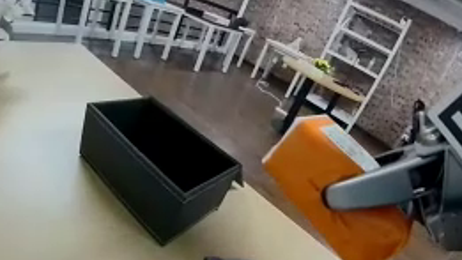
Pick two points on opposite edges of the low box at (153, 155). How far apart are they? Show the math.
Physical size ~ 15.2 cm
Edge pixels: (115, 195), (186, 123)
Size in pixels = sqrt((186 - 115)**2 + (195 - 123)**2) = 101 px
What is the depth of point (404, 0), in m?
3.567
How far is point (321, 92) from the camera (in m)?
4.326
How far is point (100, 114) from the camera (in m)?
0.348
